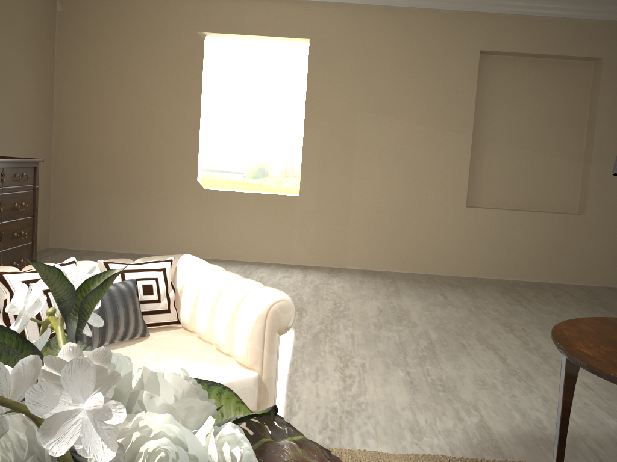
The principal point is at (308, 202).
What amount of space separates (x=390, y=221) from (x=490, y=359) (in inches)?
82.3

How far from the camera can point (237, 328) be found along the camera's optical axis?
1.48m

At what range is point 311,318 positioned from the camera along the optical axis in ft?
10.2

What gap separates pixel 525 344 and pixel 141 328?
2167mm

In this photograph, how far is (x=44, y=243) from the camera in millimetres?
4615

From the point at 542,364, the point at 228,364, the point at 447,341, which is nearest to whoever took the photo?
the point at 228,364

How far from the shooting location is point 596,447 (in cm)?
184

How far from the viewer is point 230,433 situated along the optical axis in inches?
19.6

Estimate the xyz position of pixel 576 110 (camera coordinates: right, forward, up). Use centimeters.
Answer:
(234, 467, 80)

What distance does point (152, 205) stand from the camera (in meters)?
4.66

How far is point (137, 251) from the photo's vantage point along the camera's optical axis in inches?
185

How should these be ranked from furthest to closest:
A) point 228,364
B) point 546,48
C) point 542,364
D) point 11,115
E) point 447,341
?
1. point 546,48
2. point 11,115
3. point 447,341
4. point 542,364
5. point 228,364

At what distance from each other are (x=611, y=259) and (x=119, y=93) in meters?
4.48

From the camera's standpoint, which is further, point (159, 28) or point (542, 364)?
point (159, 28)

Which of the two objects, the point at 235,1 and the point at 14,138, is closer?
the point at 14,138

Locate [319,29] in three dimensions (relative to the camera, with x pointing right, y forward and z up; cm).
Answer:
(9, 451, 146)

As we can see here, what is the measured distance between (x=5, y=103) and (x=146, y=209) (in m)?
1.36

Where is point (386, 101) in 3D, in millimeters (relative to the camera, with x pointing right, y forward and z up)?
(665, 4547, 863)

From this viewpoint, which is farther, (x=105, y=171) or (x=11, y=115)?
(x=105, y=171)

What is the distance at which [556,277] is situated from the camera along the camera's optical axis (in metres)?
4.64

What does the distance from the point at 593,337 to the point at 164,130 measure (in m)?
3.90

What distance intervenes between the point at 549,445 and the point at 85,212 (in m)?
4.05

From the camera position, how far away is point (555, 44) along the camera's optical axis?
14.7ft
